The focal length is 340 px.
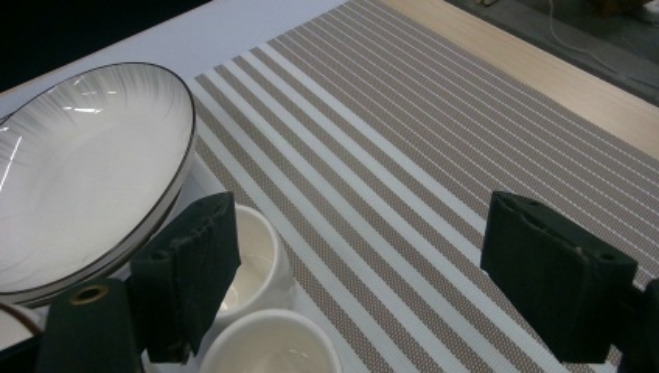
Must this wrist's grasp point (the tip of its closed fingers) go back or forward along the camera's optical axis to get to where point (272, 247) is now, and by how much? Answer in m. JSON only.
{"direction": "forward", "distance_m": 0.064}

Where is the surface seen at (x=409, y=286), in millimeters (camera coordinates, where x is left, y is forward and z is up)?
(-55, 229, -68)

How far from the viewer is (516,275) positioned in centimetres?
8.0

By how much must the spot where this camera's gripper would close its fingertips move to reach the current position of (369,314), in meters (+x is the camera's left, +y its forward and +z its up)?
(-0.017, 0.107, -0.077)

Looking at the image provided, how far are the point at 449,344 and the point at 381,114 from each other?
198mm

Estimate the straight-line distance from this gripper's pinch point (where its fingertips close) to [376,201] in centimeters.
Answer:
15.5

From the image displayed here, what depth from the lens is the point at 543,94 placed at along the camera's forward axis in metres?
0.323

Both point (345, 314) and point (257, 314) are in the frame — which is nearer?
point (257, 314)

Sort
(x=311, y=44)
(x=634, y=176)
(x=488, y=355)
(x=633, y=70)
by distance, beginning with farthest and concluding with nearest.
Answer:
(x=633, y=70), (x=311, y=44), (x=634, y=176), (x=488, y=355)

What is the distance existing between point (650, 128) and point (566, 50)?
1331mm

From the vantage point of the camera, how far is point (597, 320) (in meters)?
0.064

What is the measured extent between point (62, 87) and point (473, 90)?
36.8 cm

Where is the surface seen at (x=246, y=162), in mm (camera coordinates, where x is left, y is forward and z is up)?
(71, 290, 21)

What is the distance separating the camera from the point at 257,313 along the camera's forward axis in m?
0.157

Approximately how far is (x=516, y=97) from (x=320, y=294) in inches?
10.30

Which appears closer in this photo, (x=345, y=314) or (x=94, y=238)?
(x=345, y=314)

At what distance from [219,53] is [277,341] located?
1.041ft

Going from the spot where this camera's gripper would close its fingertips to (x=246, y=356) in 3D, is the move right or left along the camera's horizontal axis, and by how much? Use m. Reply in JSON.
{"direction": "left", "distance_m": 0.050}

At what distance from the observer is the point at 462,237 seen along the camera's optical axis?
9.73 inches

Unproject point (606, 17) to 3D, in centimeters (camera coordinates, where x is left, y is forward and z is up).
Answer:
(-121.5, 146.9, 73.9)

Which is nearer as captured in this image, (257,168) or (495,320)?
(495,320)

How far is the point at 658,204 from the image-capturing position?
25.7 cm

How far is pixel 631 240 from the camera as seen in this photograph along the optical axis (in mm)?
243

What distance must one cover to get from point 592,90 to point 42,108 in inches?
20.74

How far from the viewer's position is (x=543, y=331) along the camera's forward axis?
73 millimetres

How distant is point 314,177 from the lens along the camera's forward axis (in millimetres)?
279

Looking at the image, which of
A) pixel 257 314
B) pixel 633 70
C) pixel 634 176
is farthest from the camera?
pixel 633 70
